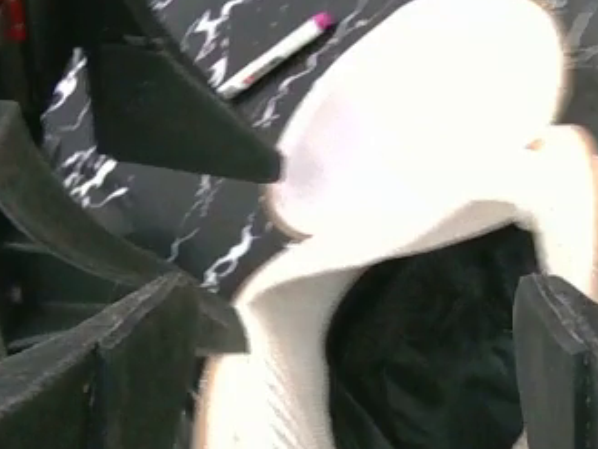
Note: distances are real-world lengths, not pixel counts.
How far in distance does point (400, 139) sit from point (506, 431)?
0.155 meters

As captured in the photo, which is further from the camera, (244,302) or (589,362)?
(244,302)

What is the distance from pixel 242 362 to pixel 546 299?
0.164m

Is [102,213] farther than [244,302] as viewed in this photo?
Yes

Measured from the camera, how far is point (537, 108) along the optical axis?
33.6cm

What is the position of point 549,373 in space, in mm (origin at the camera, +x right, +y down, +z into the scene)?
(38, 23, 118)

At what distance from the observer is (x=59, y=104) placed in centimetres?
60.0

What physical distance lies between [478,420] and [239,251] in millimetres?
202

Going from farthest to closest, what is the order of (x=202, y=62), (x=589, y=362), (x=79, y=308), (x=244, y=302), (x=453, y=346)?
1. (x=202, y=62)
2. (x=453, y=346)
3. (x=244, y=302)
4. (x=79, y=308)
5. (x=589, y=362)

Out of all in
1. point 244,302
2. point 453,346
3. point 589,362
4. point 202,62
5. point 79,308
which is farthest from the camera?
point 202,62

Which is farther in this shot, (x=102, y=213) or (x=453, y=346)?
(x=102, y=213)

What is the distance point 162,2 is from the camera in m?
0.553

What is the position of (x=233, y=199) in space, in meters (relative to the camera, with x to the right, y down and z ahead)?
(-0.037, -0.015, 0.478)

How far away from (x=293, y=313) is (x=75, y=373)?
19.0 cm

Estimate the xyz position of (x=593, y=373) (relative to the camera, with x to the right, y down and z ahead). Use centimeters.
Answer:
(3.6, 1.8, 9.3)

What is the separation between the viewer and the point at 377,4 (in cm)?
43.9

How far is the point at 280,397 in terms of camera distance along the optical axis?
26.5 centimetres

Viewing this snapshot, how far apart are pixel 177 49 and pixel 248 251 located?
0.183 m

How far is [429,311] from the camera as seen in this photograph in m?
0.323

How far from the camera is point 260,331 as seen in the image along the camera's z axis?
27.4 centimetres

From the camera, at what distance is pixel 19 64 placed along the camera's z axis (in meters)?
0.252

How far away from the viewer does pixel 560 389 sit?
0.363 ft

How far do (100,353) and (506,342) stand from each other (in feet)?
0.782
